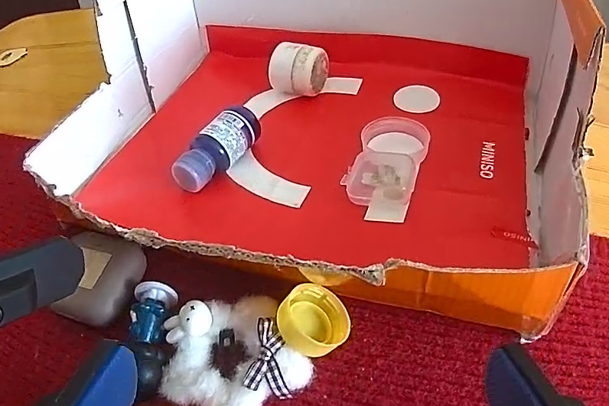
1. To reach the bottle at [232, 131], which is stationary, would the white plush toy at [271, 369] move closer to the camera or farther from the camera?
farther
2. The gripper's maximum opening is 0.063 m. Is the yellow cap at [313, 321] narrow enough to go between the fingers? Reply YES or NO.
YES
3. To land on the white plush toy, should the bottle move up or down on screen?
down
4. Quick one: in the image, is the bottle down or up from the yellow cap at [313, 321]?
up
